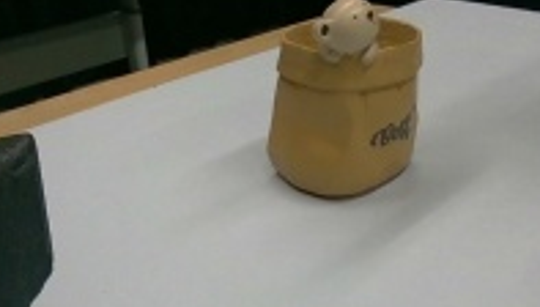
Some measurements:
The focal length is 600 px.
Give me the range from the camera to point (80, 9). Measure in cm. 204.5 centimetres
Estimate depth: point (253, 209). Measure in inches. 12.3 inches
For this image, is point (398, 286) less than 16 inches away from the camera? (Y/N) Y
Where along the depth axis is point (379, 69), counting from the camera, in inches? 11.5 inches
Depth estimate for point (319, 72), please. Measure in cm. 29.1 centimetres
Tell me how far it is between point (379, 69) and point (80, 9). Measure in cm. 193.7 centimetres
